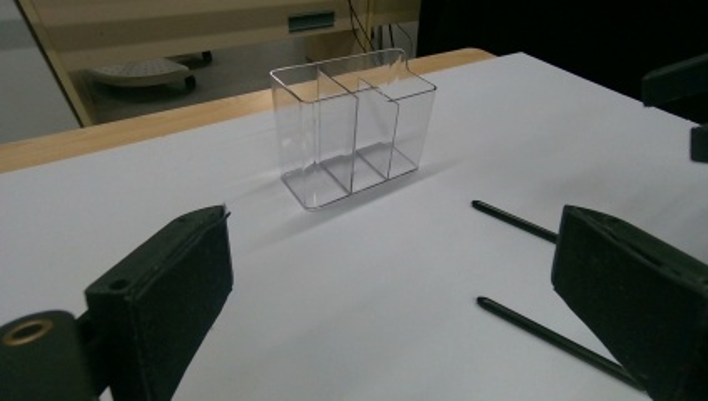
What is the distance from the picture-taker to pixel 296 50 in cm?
226.2

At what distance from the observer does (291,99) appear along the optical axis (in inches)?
9.87

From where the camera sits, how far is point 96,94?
5.579 feet

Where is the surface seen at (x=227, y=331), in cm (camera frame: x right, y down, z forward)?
(-7.9, 8.2, 22.4)

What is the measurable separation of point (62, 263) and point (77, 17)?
1205 mm

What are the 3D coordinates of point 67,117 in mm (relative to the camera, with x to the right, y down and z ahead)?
(-955, -274, 1196)

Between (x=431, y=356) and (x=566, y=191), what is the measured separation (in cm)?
23.1

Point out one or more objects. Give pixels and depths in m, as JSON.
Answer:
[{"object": "holder", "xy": [356, 136], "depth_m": 0.285}]

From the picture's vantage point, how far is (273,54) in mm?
2208

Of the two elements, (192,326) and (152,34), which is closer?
(192,326)

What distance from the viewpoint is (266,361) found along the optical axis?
0.212 metres

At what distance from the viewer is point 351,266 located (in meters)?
0.267

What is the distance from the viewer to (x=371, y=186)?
33.8 centimetres

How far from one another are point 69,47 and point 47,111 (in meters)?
0.215

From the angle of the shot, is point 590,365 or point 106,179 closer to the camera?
point 590,365

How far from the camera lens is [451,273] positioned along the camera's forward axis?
26.8 cm

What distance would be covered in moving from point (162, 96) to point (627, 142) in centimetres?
185.1
